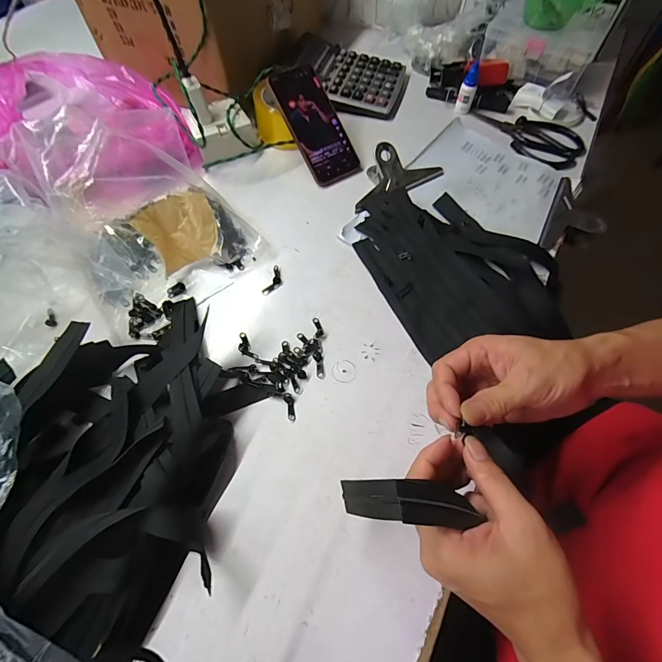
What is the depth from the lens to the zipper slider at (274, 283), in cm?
44.3
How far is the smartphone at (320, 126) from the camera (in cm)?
52.3
